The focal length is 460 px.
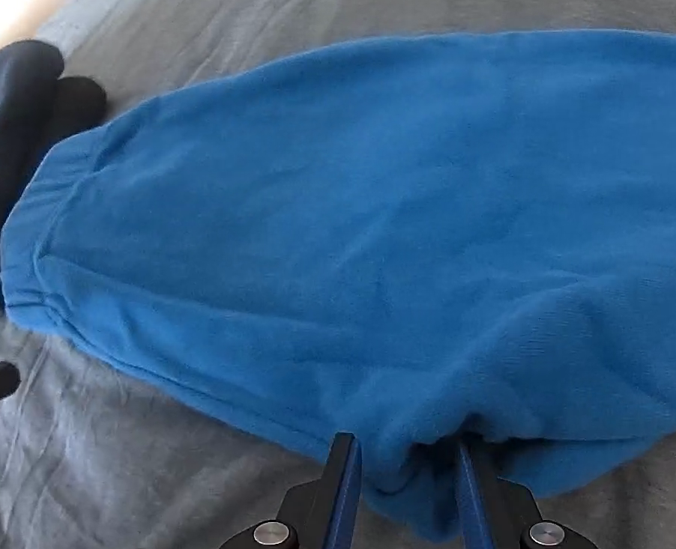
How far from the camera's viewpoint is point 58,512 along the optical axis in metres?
0.178

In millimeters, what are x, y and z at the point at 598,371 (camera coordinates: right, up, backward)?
(63, -23, -99)

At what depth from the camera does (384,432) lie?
11.0 cm

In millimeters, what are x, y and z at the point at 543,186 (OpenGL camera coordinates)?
(65, 29, -137)

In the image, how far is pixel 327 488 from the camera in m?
0.086

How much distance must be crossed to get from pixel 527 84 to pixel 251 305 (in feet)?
0.426

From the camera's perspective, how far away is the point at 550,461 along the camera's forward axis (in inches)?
4.08

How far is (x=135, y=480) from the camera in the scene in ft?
0.552

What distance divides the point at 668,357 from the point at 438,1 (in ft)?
0.727

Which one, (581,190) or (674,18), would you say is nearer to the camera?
(581,190)

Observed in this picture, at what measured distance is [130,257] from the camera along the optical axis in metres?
0.170

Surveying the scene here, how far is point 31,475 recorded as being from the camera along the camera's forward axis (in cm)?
19.6

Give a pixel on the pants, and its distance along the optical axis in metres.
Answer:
[475, 218], 0.139 metres

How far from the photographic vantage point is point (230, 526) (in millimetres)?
145

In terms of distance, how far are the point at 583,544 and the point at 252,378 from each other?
10.5cm

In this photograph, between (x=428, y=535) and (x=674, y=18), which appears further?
(x=674, y=18)

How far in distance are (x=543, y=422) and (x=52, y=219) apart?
21.3cm

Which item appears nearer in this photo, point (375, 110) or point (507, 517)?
point (507, 517)
